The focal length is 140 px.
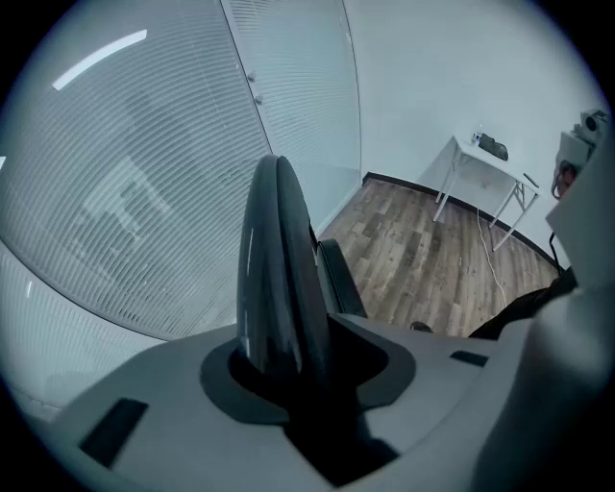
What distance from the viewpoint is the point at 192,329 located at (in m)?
0.632

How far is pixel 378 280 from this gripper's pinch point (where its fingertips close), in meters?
1.072

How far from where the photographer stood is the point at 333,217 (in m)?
1.474

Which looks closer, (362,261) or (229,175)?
(229,175)

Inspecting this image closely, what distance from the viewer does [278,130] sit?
2.046ft

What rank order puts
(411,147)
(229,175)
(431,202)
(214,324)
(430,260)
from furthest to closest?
1. (431,202)
2. (411,147)
3. (430,260)
4. (214,324)
5. (229,175)

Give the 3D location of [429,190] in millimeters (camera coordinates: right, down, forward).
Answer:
(1498, -682, 1452)

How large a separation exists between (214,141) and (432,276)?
159.6 cm

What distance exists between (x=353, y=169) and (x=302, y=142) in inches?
33.30

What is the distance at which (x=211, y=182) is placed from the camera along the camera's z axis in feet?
1.661

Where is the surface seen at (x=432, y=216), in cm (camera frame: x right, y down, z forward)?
(134.7, -31.1, 128.9)

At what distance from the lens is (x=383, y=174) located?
1.673 meters

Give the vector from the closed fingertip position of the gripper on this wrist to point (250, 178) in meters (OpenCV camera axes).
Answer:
(-0.292, -0.376, 0.525)

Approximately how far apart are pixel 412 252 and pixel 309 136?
120.8cm

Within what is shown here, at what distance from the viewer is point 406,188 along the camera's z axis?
1606mm

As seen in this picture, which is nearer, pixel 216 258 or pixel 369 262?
pixel 216 258

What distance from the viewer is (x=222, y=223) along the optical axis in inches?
24.22

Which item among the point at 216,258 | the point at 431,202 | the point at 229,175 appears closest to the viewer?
the point at 229,175

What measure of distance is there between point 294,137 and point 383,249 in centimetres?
108.1

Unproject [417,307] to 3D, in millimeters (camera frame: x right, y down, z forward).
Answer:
(768, 441, 845)

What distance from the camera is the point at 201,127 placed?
37.6 cm

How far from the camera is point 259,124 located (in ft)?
1.768

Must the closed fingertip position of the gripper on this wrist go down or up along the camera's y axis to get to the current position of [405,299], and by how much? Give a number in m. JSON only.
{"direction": "down", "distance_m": 0.337}

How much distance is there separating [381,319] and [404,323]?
6.25 inches

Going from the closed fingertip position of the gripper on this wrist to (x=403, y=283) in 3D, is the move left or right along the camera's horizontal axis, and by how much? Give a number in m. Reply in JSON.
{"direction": "right", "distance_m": 0.700}

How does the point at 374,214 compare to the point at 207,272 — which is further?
the point at 374,214

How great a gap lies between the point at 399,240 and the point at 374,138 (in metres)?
1.192
